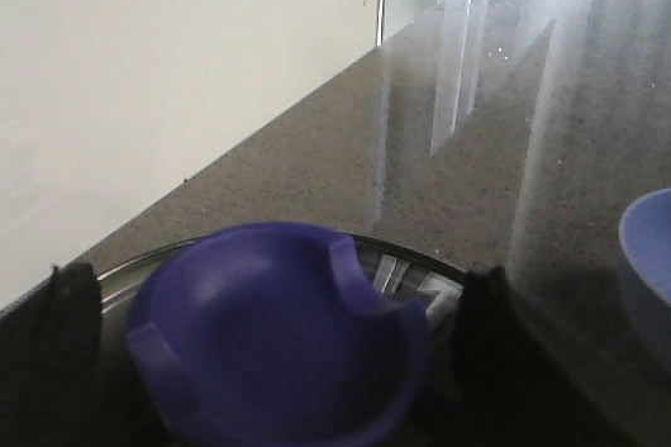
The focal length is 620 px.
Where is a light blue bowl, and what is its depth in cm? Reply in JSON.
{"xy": [657, 291], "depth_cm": 29.9}
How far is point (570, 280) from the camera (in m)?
0.409
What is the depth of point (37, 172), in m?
0.379
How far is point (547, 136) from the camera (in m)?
0.574
